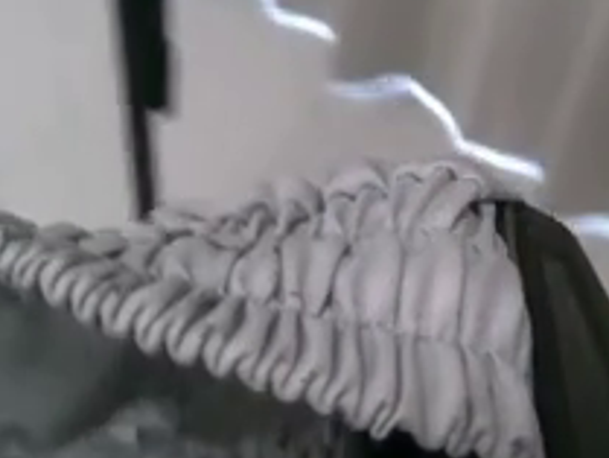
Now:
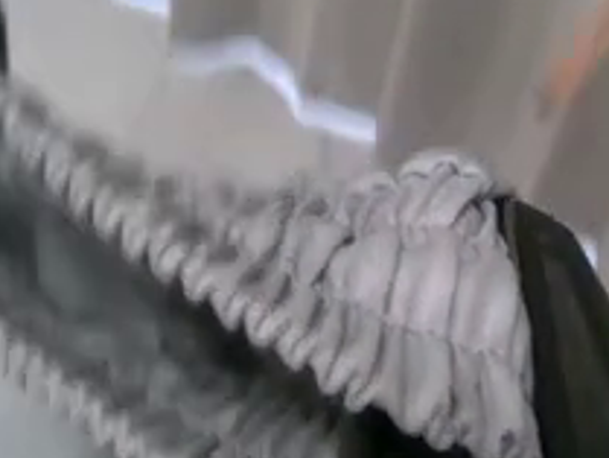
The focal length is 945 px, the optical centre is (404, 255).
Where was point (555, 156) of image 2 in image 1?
out of view
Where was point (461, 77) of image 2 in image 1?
out of view
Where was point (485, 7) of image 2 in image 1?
out of view
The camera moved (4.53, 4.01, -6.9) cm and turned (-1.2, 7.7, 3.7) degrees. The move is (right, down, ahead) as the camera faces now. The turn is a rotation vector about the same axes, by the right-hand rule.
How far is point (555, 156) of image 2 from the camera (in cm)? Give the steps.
Same point in image 1: out of view, so can't triangulate
Estimated depth ≈ 133.0 cm
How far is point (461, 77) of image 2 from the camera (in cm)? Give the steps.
Same point in image 1: out of view, so can't triangulate
Estimated depth ≈ 135.7 cm
